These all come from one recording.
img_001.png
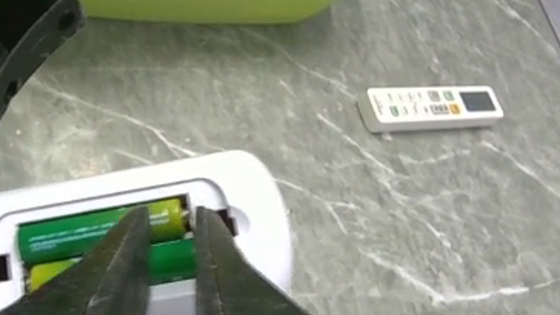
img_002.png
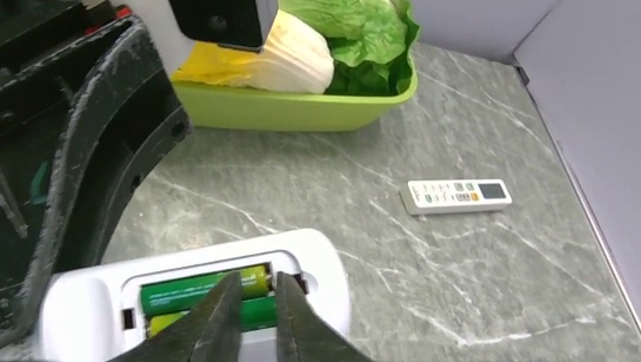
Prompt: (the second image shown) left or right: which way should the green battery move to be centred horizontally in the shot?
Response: right

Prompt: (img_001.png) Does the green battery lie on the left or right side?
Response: left

